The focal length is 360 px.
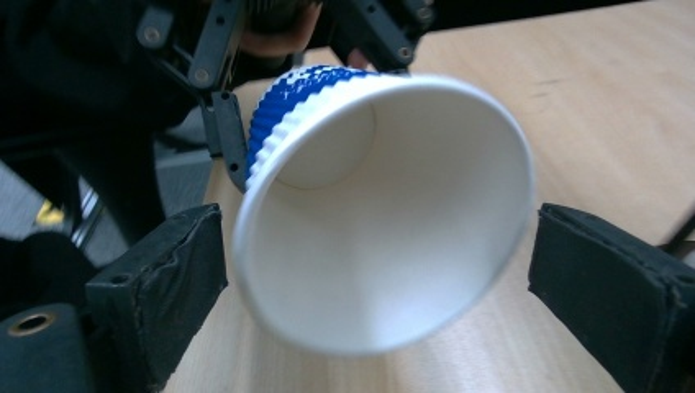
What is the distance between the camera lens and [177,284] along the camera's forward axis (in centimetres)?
6.6

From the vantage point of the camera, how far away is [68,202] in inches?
38.22

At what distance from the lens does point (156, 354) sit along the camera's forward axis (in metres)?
0.06

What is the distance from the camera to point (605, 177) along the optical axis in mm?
245

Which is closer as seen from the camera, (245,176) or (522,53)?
(245,176)

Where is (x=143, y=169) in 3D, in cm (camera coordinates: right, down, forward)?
(-23.5, -3.1, 41.0)

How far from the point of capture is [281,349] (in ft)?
0.61

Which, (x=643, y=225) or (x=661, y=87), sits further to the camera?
(x=661, y=87)

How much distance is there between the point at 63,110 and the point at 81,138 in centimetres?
4.0

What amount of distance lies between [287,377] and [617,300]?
0.15 metres

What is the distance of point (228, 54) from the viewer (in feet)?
0.45

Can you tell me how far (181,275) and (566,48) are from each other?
1.467 feet

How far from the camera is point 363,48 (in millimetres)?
152

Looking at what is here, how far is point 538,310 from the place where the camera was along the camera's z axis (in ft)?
0.61

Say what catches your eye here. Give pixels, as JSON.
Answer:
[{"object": "cup", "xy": [384, 220]}]

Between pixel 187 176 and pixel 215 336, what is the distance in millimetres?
1255

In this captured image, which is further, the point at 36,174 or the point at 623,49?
the point at 36,174

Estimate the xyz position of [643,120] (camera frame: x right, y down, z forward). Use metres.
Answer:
(0.238, -0.061, 0.283)
